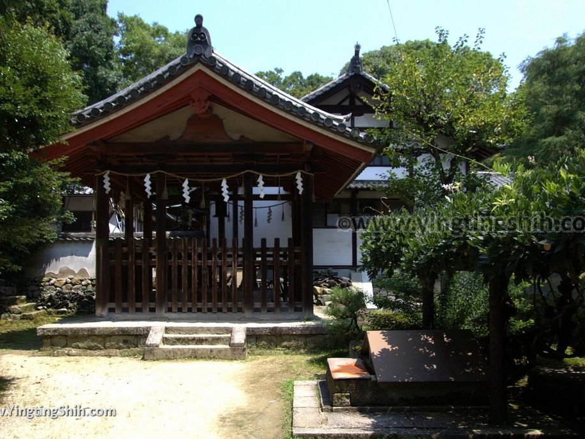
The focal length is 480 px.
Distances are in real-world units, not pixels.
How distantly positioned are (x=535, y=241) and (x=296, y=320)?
6228mm

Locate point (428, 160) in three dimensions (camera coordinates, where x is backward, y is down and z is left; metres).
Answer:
(-12.47, -1.51, -3.50)

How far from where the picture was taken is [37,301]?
46.8ft

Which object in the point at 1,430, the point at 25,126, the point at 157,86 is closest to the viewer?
the point at 1,430

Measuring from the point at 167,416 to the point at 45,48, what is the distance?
4886 mm

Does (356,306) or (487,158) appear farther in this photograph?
(487,158)

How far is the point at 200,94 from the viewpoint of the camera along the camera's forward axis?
29.3ft

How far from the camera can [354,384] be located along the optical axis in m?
5.59

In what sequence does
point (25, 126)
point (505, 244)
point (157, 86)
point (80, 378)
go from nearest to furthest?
1. point (505, 244)
2. point (25, 126)
3. point (80, 378)
4. point (157, 86)

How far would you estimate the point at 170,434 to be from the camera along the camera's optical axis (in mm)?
5130

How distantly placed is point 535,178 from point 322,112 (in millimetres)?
5301

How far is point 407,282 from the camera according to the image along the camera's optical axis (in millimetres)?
8740

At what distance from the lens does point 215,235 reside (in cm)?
1927

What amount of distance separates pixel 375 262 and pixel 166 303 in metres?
4.47

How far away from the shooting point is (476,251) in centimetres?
446

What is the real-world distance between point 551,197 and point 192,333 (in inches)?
270

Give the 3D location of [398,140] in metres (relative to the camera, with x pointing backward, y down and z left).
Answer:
(-12.24, -2.00, -2.66)

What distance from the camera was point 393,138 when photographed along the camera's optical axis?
478 inches

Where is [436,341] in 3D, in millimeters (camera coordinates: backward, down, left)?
(-6171, 1547, -1830)

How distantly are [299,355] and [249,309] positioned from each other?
145 centimetres

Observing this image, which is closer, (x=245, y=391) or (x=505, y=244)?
(x=505, y=244)

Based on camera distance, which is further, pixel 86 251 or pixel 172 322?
pixel 86 251

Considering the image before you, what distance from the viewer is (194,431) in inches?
206
